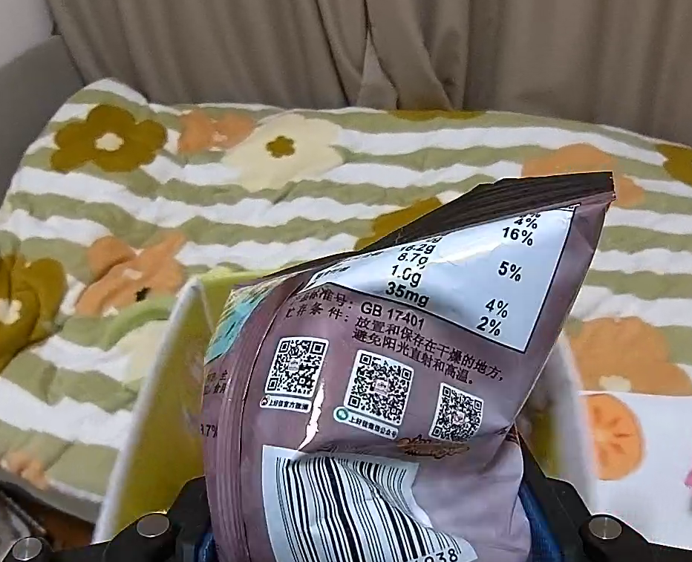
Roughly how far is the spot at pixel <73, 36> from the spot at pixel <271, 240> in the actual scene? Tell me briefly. I get 874 millimeters.
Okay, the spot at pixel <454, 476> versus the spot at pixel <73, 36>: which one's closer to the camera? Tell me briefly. The spot at pixel <454, 476>.
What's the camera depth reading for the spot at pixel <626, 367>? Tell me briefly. The depth is 548 millimeters.
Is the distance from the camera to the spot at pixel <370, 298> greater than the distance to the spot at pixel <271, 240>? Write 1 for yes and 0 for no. 0
